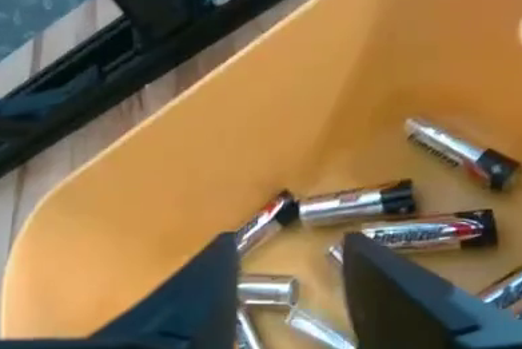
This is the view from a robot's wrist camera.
What's the remaining forward stroke to the yellow tray @ (219,135)? A rough figure will do. -> About 8 cm
sideways offset the batteries @ (394,207) vs gripper
A rough figure will do. -> Right: 5 cm
How far must the end effector move forward until its tips are level with the batteries @ (394,207)? A rough figure will do. -> About 6 cm
